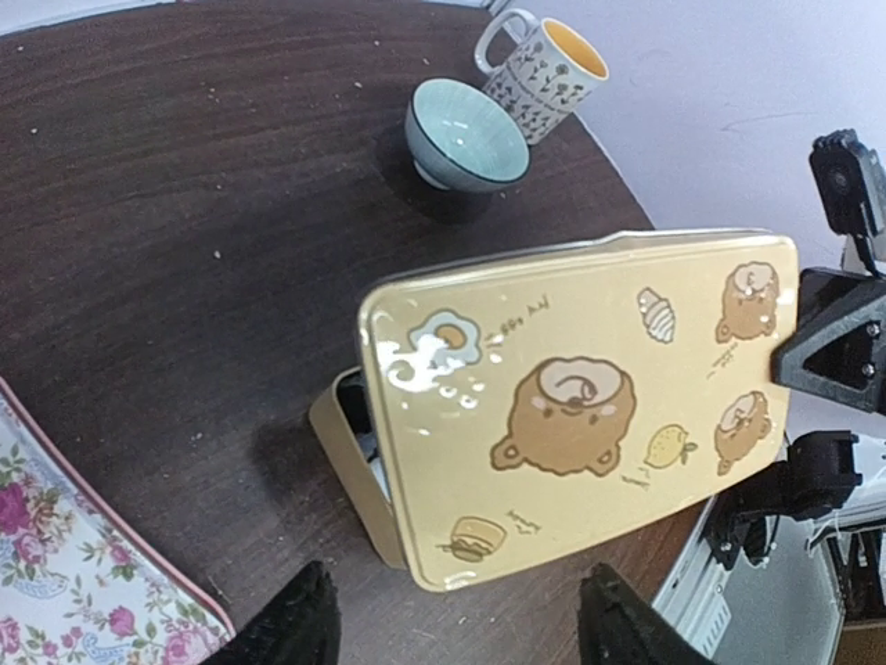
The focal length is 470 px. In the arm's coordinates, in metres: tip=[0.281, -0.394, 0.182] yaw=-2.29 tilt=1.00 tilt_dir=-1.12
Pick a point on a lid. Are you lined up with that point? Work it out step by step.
Lid: at (568, 394)
Spot straight below the gripper: (294, 563)
Offset right in the image ~ 0.052 m
Offset up in the image ~ 0.061 m
Image right, in the arm's axes = (cos(yaw), sin(yaw)) = (cos(-2.29), sin(-2.29)) = (-0.659, -0.752)
Image up, in the arm's axes = (-sin(yaw), cos(yaw)) = (0.752, -0.659)
Move = offset right * image right + offset up * image up = 0.052 * (-0.659, -0.752) + 0.061 * (0.752, -0.659) = (0.012, -0.079) m
Goal = tip + move = (0.281, -0.394) + (0.012, -0.079) = (0.293, -0.473) m
Length of the move = sqrt(0.012**2 + (-0.079)**2) = 0.080 m
Lined up (within 0.02 m)? 0.080 >= 0.02, so no
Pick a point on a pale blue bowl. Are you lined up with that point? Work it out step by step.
Pale blue bowl: at (465, 142)
Spot straight below the gripper: (294, 563)
Offset right in the image ~ 0.086 m
Offset up in the image ~ 0.337 m
Image right, in the arm's axes = (cos(yaw), sin(yaw)) = (cos(-2.29), sin(-2.29)) = (-0.659, -0.752)
Image up, in the arm's axes = (-sin(yaw), cos(yaw)) = (0.752, -0.659)
Move = offset right * image right + offset up * image up = 0.086 * (-0.659, -0.752) + 0.337 * (0.752, -0.659) = (0.197, -0.287) m
Goal = tip + move = (0.281, -0.394) + (0.197, -0.287) = (0.478, -0.681) m
Length of the move = sqrt(0.197**2 + (-0.287)**2) = 0.348 m
Lined up (within 0.02 m)? 0.348 >= 0.02, so no
